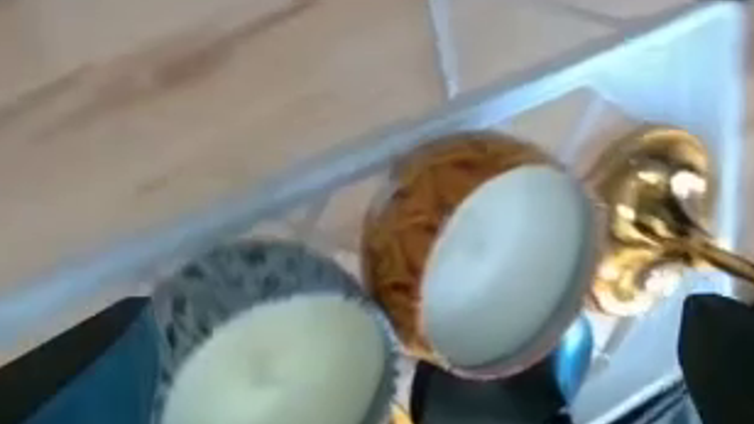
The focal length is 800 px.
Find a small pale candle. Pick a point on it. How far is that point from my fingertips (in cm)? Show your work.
Where the fingertips would meet: at (441, 343), depth: about 10.9 cm
Small pale candle: at (503, 273), depth: about 20.5 cm
Forward = object depth - fingertip depth = 20.5 - 10.9 = 9.6 cm
Right of the fingertips: about 2.5 cm
Down from the fingertips: about -0.2 cm
Straight-line distance = sqrt(forward^2 + right^2 + down^2) = sqrt(9.6^2 + 2.5^2 + (-0.2)^2) = 9.9 cm
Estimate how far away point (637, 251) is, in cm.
25.7
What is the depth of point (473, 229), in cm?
19.6
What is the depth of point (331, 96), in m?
0.363
